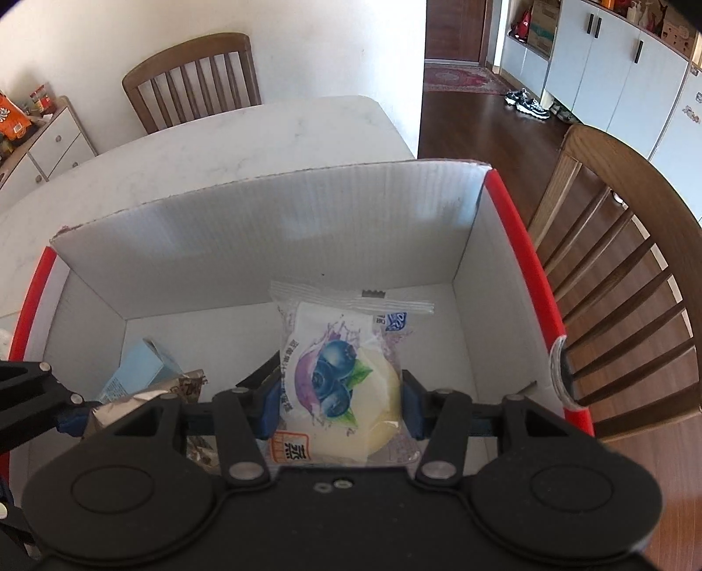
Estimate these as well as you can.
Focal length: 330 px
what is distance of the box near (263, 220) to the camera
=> around 17 cm
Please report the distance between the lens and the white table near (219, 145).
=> around 36 cm
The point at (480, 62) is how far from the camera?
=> around 210 cm
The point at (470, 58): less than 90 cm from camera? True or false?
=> false
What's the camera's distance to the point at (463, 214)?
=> around 17 cm
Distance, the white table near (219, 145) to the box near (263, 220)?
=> around 27 cm
